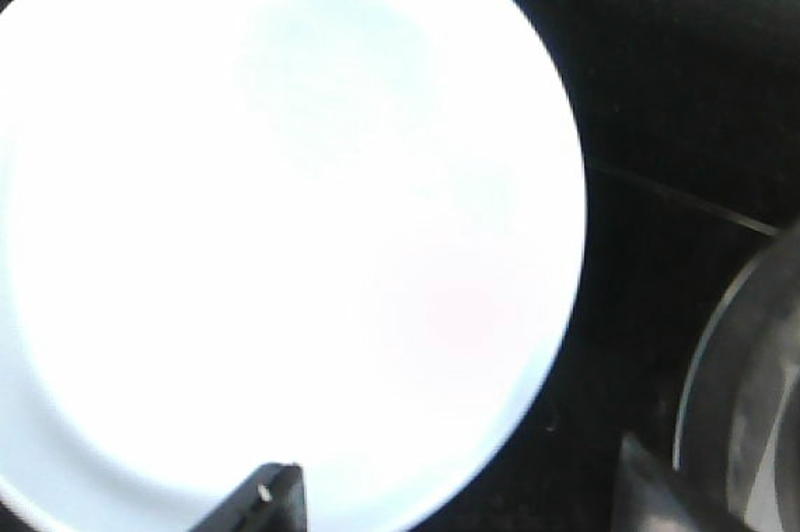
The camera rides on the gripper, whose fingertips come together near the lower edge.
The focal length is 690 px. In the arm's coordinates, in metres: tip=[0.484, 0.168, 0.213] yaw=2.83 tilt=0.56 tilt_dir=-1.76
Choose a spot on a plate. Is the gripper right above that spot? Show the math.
Plate: at (266, 252)
Where the gripper would land: (481, 487)
Gap right in the image ≈ -0.061 m
Gap up in the image ≈ 0.070 m
Image right, in the arm's axes = (cos(yaw), sin(yaw)) = (cos(2.83), sin(2.83)) = (-0.952, 0.307)
Image up, in the arm's axes = (-sin(yaw), cos(yaw)) = (-0.307, -0.952)
Move = gap right * image right + gap up * image up = -0.061 * (-0.952, 0.307) + 0.070 * (-0.307, -0.952) = (0.037, -0.085) m
Target = tip + move = (0.484, 0.168) + (0.037, -0.085) = (0.521, 0.083) m
Distance to move = sqrt(0.037^2 + (-0.085)^2) = 0.093 m
Lined up (within 0.02 m)? 0.093 >= 0.02, so no
